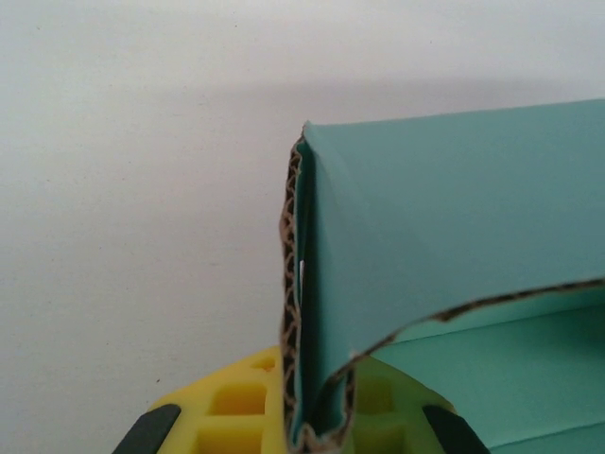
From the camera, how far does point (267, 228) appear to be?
0.494 ft

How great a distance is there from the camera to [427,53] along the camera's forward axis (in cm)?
19.4

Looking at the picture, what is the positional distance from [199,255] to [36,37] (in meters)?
0.121

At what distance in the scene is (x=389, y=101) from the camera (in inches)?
7.09

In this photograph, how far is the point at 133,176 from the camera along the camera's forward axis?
0.485ft

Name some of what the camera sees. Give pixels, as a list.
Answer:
- paper box (444, 218)

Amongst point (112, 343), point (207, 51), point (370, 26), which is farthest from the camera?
point (370, 26)

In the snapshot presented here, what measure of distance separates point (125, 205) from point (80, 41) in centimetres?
8.1

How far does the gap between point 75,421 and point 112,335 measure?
28 mm

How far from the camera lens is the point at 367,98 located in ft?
0.585

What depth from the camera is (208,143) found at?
157 mm

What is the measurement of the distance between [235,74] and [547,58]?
177 millimetres

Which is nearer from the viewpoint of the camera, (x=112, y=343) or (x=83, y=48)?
(x=112, y=343)

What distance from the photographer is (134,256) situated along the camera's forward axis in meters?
0.138

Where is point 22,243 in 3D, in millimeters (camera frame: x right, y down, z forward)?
(-101, 6, 133)

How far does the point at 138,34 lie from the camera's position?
168 millimetres

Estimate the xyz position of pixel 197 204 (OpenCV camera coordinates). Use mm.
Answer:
(-41, -9, 149)

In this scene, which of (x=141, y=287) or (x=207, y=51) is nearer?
(x=141, y=287)
